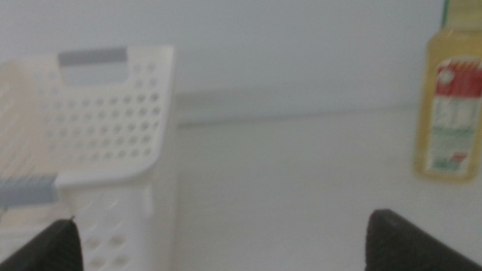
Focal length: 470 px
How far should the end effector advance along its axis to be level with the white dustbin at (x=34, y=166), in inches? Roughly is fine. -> 14 in
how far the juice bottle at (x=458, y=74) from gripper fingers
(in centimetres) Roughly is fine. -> 39 cm
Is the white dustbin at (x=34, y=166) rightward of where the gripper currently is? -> No
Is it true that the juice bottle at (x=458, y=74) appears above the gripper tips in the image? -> Yes
